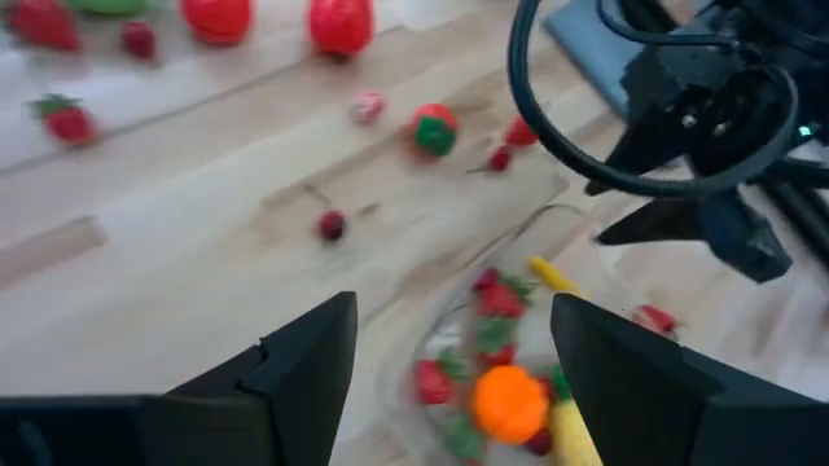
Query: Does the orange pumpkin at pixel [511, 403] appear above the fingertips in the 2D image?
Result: no
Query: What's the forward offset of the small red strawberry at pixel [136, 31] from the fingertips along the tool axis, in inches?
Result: 9.5
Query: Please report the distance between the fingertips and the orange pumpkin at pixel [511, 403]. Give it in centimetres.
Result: 20.7
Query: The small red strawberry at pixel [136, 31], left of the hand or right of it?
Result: left
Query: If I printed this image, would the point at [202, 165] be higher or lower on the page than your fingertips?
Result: higher
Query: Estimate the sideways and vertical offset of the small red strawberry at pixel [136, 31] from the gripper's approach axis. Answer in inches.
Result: 8.6 to the left / 3.7 up
